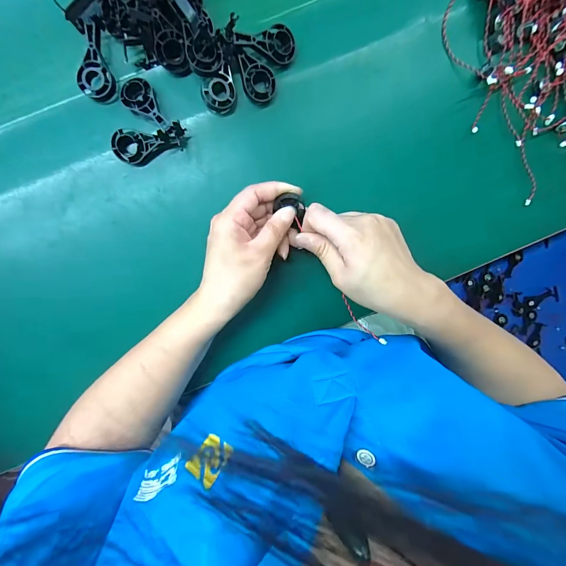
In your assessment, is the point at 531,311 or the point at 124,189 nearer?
the point at 124,189

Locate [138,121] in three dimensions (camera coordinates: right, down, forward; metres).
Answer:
(-0.132, -0.147, 0.285)

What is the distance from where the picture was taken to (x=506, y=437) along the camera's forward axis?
0.652ft

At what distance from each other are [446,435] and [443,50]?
0.34 m

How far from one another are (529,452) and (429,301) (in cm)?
11.1

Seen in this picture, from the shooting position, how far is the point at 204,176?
30.0 cm

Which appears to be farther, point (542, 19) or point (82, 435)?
point (542, 19)

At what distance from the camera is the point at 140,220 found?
305mm

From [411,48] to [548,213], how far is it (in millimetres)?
225

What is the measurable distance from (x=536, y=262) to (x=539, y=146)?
0.49 meters

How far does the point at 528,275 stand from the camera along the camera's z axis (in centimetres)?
71.1

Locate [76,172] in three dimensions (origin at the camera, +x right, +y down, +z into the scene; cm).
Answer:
(-19.0, -10.1, 28.6)

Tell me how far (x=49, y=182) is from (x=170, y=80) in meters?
0.14

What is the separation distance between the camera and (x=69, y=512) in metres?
0.24

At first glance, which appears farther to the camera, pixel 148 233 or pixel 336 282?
pixel 148 233

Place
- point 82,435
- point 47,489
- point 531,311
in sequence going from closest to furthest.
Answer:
point 47,489 → point 82,435 → point 531,311

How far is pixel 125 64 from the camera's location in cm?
29.0

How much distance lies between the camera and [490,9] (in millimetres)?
288

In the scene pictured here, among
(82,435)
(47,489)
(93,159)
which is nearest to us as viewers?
(47,489)

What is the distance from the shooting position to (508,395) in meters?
0.27

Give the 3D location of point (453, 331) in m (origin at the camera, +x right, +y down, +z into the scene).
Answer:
(0.139, 0.039, 0.253)

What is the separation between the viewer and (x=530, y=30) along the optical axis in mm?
293
